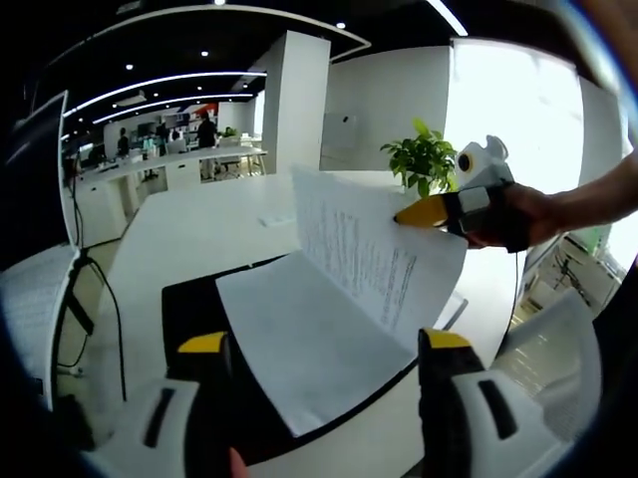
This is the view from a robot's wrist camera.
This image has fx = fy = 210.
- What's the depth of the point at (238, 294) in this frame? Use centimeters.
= 31.7
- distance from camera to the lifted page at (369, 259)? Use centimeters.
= 25.4
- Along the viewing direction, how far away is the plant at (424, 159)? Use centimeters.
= 78.0
